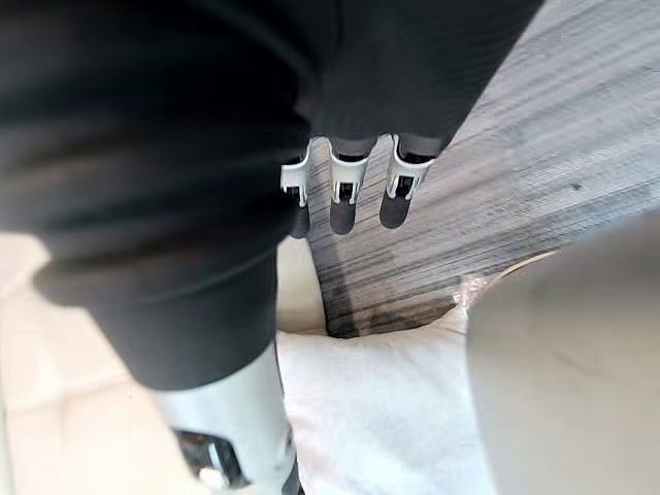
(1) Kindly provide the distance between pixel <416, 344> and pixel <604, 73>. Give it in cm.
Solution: about 48.5 centimeters
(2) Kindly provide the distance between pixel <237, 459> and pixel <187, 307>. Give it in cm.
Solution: about 4.1 centimeters
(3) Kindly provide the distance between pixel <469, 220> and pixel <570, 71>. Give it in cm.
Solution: about 26.1 centimeters
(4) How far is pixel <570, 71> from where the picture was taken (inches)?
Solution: about 18.5 inches
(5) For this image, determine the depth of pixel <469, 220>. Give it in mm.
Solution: about 531 millimeters
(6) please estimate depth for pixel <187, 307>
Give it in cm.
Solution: about 5.7 centimeters
